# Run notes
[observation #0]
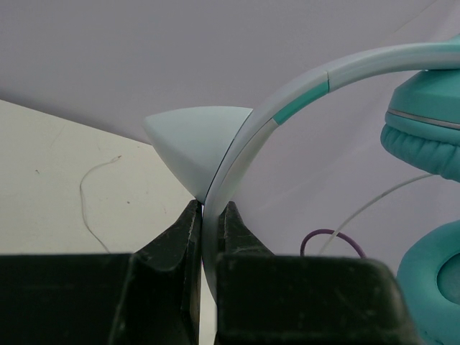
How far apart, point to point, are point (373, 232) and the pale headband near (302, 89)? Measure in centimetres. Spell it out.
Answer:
Seventy-eight centimetres
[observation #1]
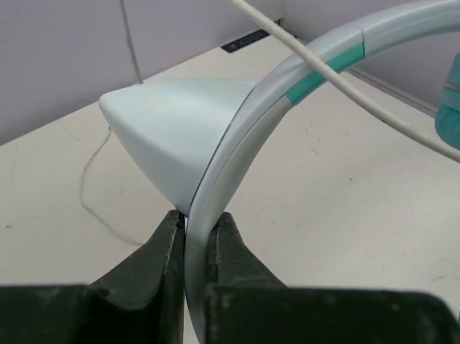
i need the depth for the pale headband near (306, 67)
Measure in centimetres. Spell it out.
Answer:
Eleven centimetres
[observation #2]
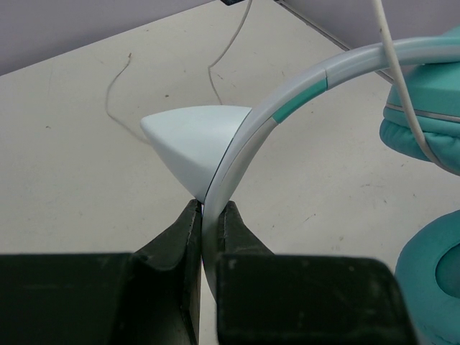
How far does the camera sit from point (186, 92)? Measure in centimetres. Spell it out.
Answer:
Fifty-two centimetres
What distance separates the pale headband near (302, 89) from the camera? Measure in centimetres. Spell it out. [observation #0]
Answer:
Eleven centimetres
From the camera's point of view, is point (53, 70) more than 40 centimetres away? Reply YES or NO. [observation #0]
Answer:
YES
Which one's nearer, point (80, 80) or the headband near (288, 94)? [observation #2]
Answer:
The headband near (288, 94)
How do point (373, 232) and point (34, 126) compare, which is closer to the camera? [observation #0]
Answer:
Point (34, 126)
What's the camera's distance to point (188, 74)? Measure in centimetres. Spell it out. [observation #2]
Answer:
Fifty-five centimetres
